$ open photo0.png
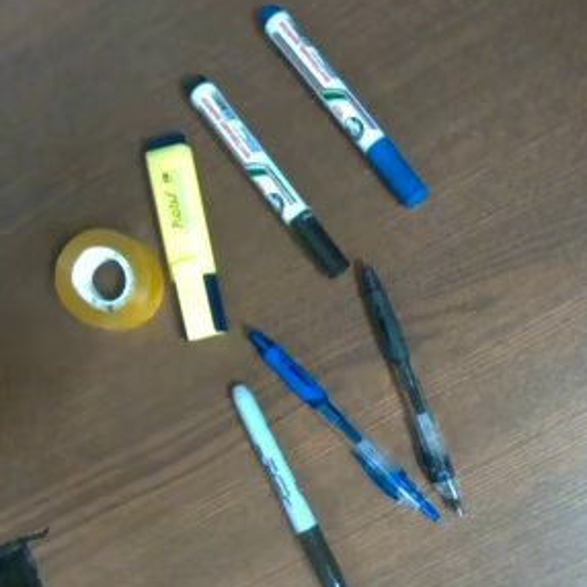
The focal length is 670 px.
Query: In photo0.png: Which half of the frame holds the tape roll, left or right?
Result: left
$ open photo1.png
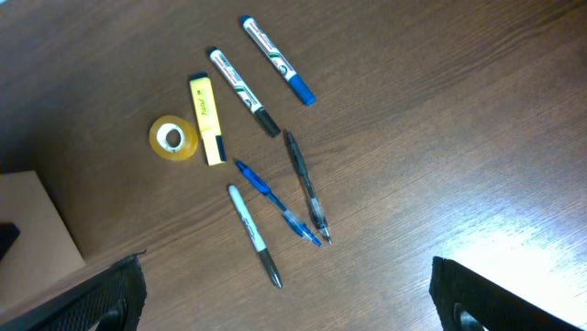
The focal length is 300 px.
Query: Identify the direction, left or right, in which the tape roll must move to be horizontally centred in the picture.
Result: right
